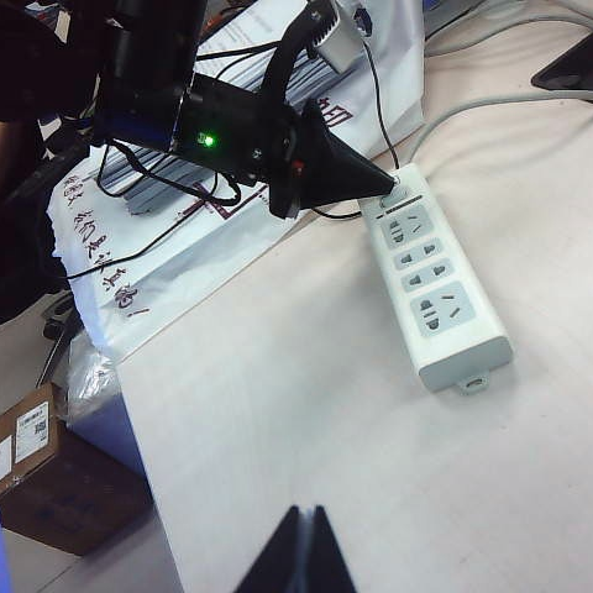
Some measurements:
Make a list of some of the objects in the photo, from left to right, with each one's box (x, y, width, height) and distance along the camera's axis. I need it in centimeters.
white plastic bag: [48, 0, 376, 362], 52.5 cm
clear plastic bag: [65, 330, 56, 94], 122.8 cm
white power strip: [360, 164, 153, 228], 32.5 cm

